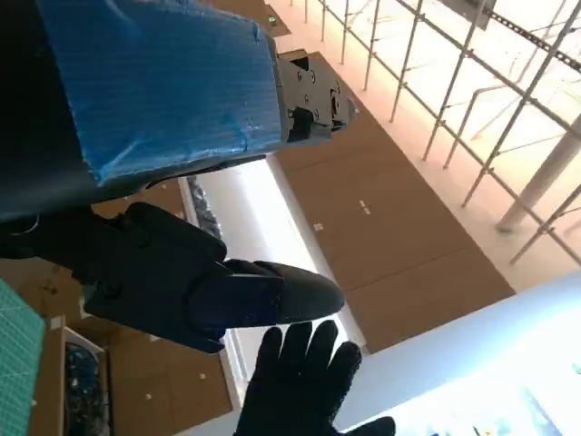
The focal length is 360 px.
Operator: how about point x=404, y=35, is it farther than 6 meters from the camera
Reply YES or NO.
Robot: NO
Operator: How far does the camera sit from point x=444, y=262? [m] Just the number.
Robot: 1.63
Operator: Point x=561, y=216 and point x=459, y=204: how much farther off is the second one? [m] Just the number.
Robot: 0.33
Operator: Estimate the camera's range to point x=479, y=193. [m] Just the number.
Robot: 2.46
Operator: Give me the direct distance from point x=459, y=204 to point x=479, y=193. [m] Just the number.
Robot: 0.18
